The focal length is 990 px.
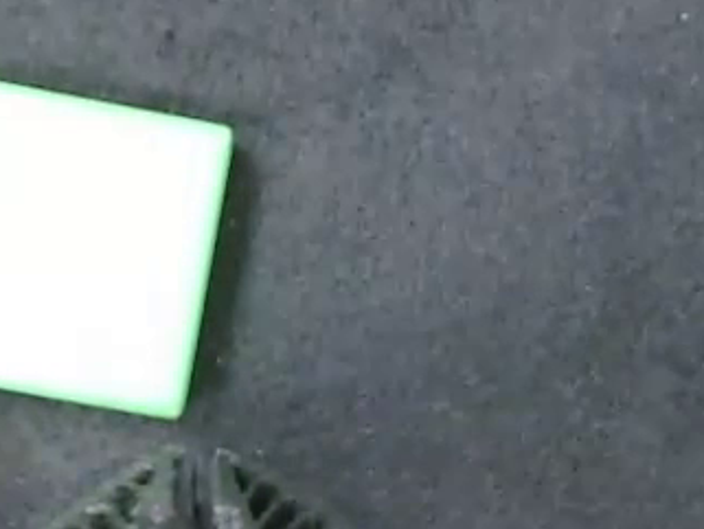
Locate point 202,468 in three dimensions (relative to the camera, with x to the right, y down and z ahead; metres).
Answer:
(-0.020, 0.027, 0.129)

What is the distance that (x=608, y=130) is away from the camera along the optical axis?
13.3 centimetres

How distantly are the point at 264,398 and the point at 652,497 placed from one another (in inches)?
2.11

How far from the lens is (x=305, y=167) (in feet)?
0.427

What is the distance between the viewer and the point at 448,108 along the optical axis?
0.432 ft

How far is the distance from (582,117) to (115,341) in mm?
66

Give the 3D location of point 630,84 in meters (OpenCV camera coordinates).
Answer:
(0.035, -0.023, 0.133)

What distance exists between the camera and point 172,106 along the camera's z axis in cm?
12.9

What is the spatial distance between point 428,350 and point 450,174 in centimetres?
2.3

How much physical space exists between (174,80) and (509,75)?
0.043 meters

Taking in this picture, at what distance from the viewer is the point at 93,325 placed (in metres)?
0.119

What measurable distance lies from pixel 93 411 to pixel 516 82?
0.070 m

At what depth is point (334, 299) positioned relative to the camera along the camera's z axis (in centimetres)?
13.1

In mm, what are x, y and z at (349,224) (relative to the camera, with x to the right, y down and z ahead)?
(0, -5, 131)

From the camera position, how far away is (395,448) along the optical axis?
13.2cm

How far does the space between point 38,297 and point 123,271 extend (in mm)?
11

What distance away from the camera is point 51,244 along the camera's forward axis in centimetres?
11.8

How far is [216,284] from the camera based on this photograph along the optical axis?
0.425ft
